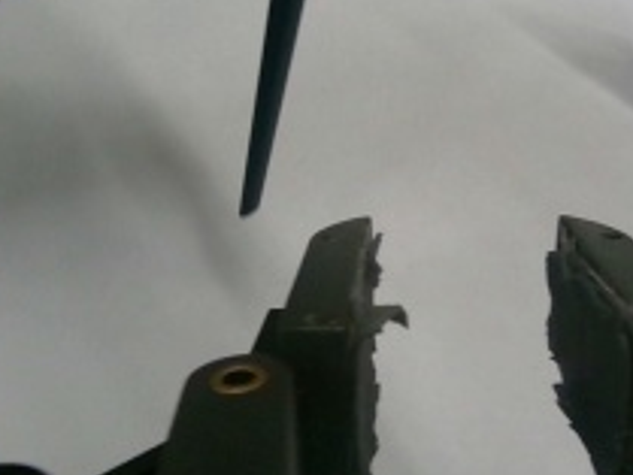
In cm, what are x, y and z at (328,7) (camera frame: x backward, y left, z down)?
(-33.0, -0.7, -11.4)

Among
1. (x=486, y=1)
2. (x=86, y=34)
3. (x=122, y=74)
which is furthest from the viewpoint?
(x=86, y=34)

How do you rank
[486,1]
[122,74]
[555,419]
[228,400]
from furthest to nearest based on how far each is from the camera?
[122,74], [486,1], [555,419], [228,400]

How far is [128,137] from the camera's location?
305mm

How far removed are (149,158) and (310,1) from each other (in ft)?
0.383

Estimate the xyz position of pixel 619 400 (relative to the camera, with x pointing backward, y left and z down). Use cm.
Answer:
(-7.4, -3.6, 2.0)

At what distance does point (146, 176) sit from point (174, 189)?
1.6 centimetres

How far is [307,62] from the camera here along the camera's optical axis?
309 millimetres

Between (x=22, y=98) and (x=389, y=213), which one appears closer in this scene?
(x=389, y=213)

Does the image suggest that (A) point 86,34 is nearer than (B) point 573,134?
No

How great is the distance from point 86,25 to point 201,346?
21.4 cm

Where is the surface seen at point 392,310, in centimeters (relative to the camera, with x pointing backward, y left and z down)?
(-20.9, -2.5, 2.3)

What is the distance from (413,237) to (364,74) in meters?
0.094

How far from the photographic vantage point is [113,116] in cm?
31.6

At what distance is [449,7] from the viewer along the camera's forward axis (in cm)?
31.0

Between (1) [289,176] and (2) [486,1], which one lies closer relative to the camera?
(1) [289,176]

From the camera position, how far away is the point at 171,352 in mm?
234

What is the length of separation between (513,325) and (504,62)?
5.10 inches

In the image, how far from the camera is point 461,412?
0.644ft

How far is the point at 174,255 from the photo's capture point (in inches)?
10.22

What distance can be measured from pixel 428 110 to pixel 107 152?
0.462 ft

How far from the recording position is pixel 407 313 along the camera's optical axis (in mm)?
221

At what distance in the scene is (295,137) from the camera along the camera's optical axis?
28.2 cm
